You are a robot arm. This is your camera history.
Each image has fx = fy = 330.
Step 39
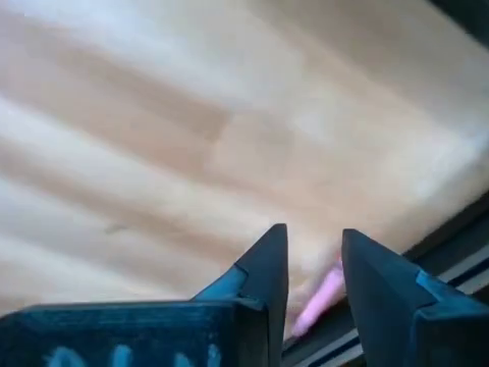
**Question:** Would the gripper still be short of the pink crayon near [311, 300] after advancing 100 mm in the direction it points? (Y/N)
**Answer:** N

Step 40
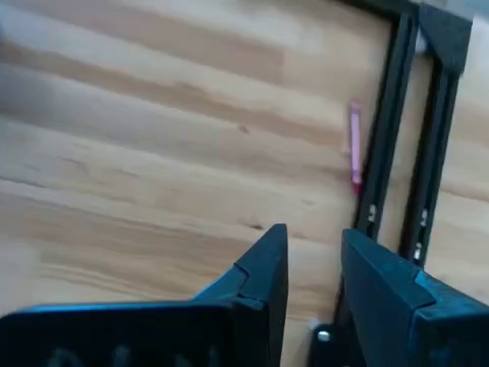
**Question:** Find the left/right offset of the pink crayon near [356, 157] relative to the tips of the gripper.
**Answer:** right by 50 mm

